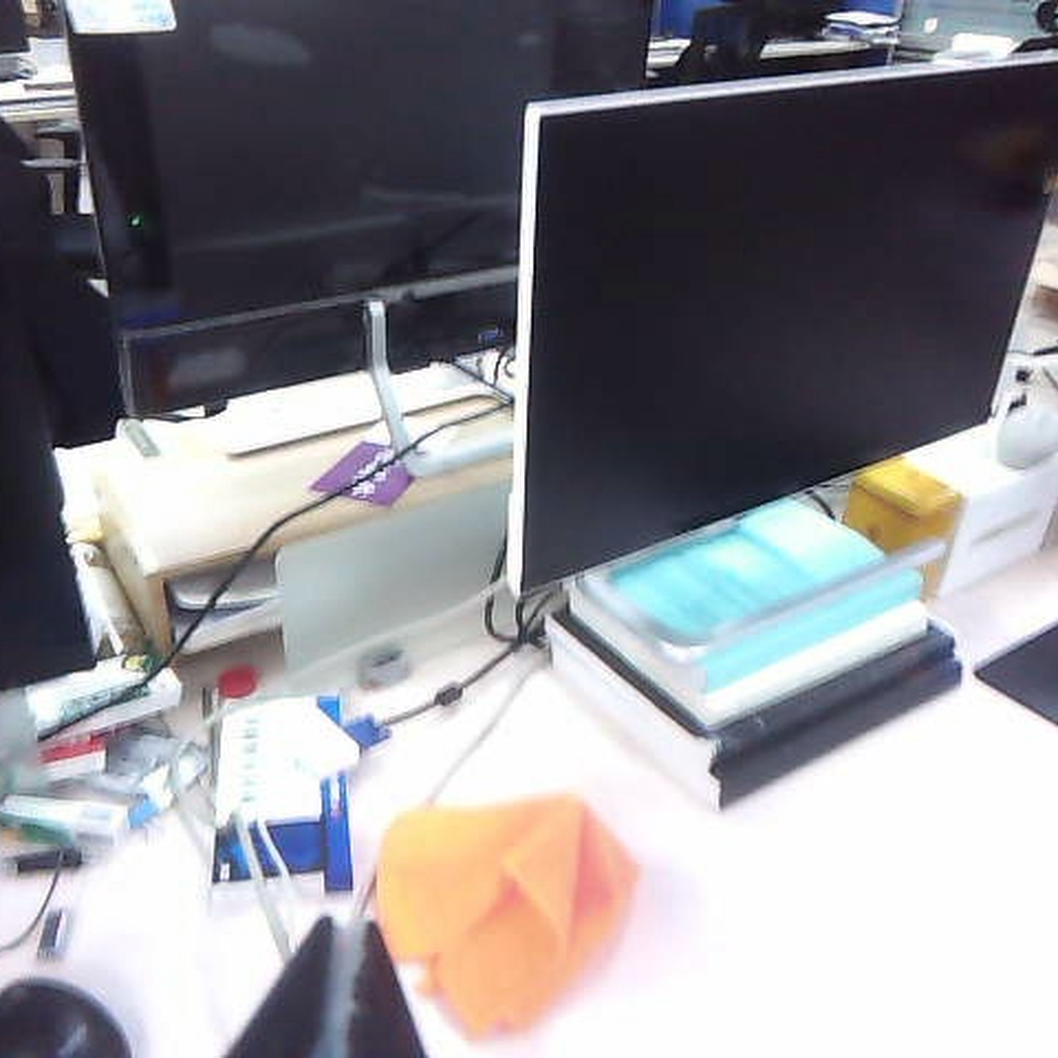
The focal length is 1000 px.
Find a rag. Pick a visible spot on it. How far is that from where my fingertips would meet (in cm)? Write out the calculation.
Where the fingertips would meet: at (346, 932), depth ≈ 9.5 cm
Rag: at (503, 904), depth ≈ 62.9 cm
Ahead = object depth - fingertip depth = 62.9 - 9.5 = 53.4 cm
Right of the fingertips ≈ 4.6 cm
Down from the fingertips ≈ 19.7 cm
Distance = √(ahead² + right² + down²) = √(53.4² + 4.6² + 19.7²) = 57.1 cm
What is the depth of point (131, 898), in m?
0.701
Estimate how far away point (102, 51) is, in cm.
72.2
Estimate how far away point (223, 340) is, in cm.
86.8
